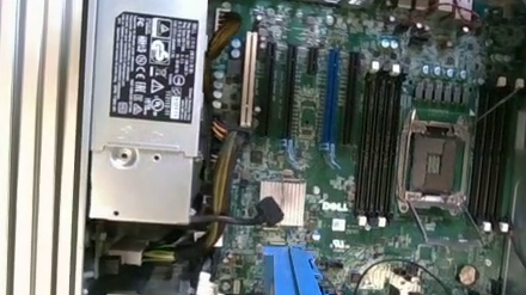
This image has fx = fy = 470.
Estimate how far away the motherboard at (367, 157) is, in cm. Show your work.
Actual size ≈ 25.6 cm
Edge pixels: (367, 8), (367, 264)
Size in pixels = 264 − 8 = 256 px
Distance from the camera = focal length × actual size ÷ size in pixels = 470 × 25.6 ÷ 256 = 47.0 cm
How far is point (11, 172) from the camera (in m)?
0.447
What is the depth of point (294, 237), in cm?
47.2
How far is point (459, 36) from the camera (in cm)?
47.9
